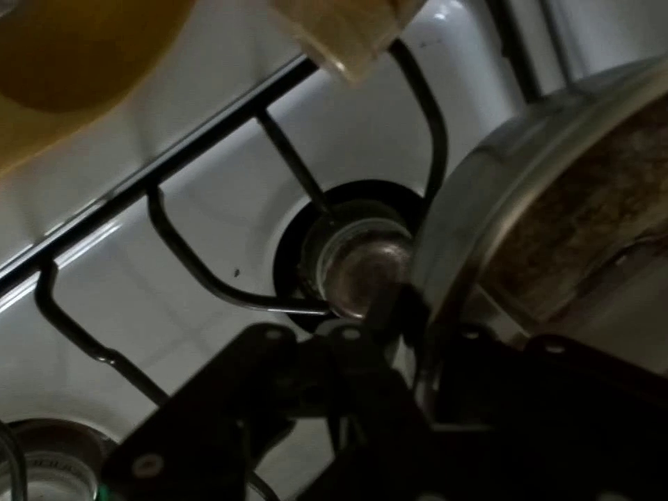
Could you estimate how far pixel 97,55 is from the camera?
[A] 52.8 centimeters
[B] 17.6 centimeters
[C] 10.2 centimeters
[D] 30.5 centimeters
B
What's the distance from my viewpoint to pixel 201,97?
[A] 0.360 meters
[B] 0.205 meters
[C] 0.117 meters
B
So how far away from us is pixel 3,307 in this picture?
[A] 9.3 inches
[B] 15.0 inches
A
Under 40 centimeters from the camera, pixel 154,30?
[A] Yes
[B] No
A
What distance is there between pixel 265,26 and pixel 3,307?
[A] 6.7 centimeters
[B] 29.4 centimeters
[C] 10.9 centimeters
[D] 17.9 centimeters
D
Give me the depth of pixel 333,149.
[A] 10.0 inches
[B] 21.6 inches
A
